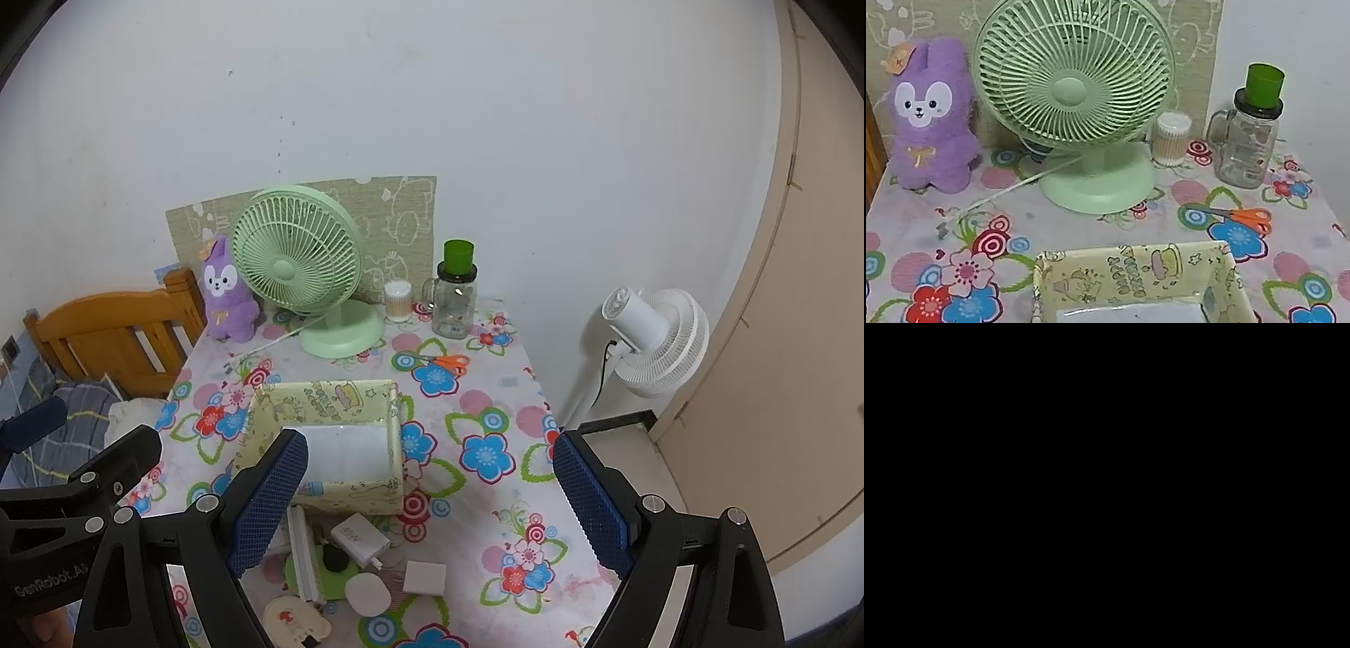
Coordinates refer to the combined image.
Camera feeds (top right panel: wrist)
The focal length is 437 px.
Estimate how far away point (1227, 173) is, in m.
0.649
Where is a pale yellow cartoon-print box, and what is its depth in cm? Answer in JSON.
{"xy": [1138, 271], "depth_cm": 44.5}
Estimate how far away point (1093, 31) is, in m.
0.387
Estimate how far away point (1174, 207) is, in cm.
61.8
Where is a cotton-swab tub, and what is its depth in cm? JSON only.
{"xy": [1171, 139], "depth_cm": 65.6}
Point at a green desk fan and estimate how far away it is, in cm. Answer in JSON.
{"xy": [1078, 93], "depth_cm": 43.2}
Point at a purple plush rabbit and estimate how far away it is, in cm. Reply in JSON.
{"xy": [932, 122], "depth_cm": 57.0}
